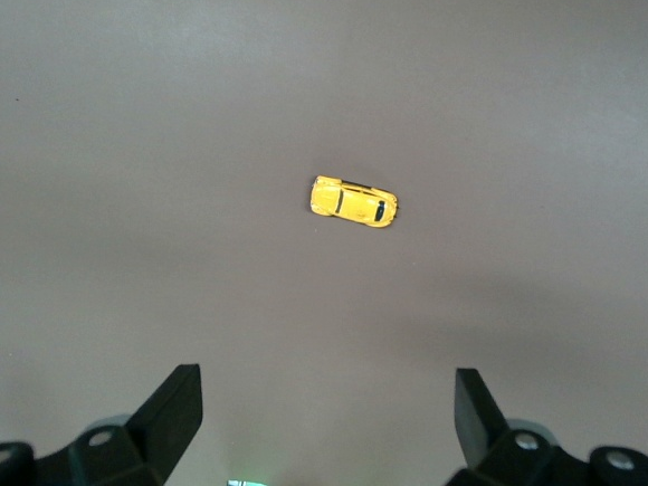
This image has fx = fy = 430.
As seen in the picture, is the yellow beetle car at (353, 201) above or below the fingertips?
In the picture, the yellow beetle car at (353, 201) is above the fingertips.

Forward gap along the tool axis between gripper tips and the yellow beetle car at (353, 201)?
Around 35.7 cm to go.

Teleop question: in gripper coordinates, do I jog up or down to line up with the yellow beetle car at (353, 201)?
Move the gripper up.

